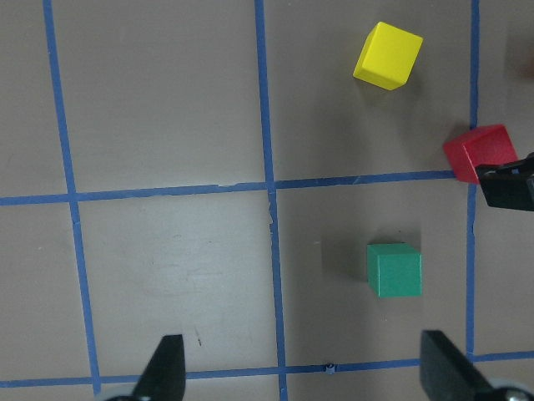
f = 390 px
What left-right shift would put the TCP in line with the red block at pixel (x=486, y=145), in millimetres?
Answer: right: 215 mm
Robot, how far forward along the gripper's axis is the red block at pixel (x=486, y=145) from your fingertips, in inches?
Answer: ~10.3 in
